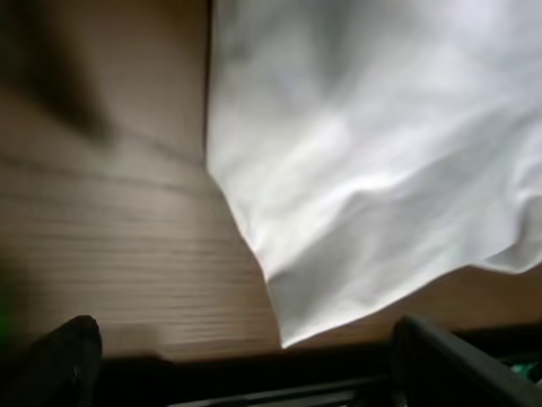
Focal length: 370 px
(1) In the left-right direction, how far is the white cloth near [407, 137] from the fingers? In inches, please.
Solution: right: 2.7
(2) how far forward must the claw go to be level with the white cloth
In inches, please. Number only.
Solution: 3.1
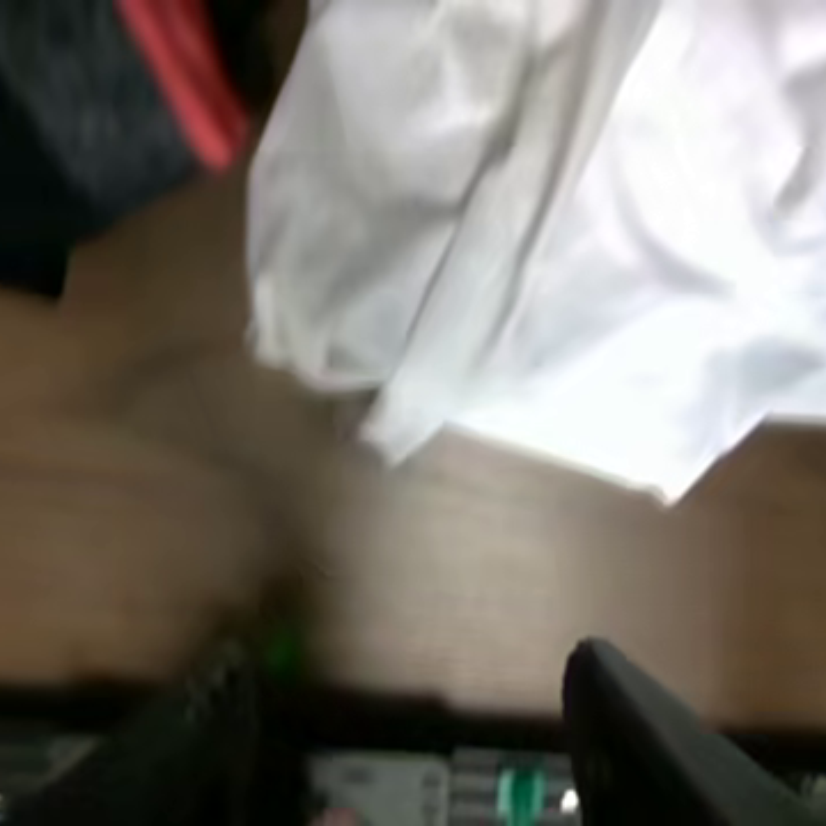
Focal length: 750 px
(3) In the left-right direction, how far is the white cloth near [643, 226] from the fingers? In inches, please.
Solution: right: 3.4
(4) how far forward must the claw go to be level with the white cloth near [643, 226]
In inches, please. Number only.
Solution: 8.2
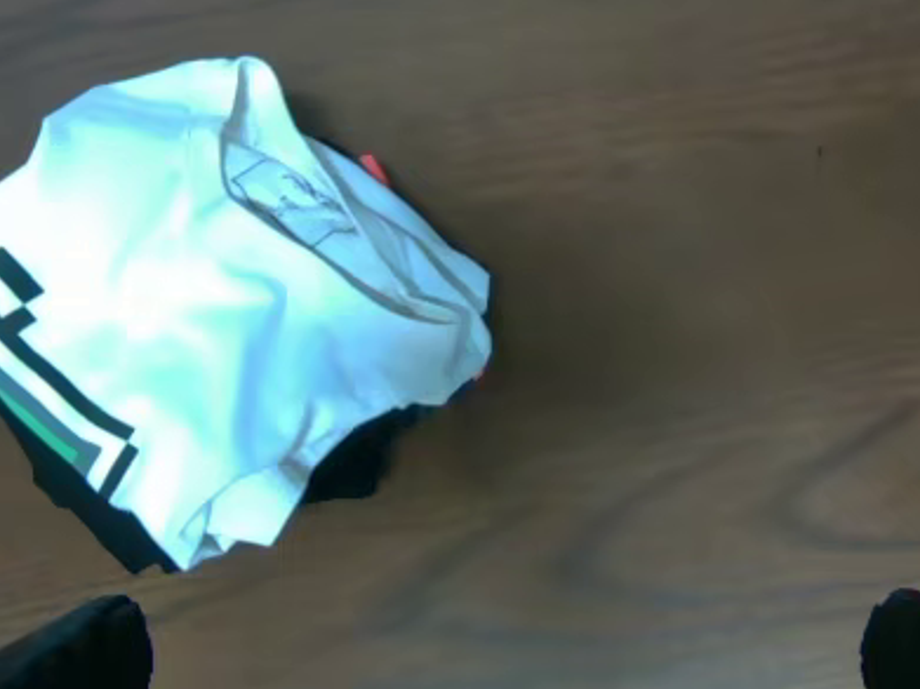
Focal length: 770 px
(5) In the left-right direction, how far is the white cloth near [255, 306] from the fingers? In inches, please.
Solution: left: 4.2
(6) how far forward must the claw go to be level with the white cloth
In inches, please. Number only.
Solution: 9.0
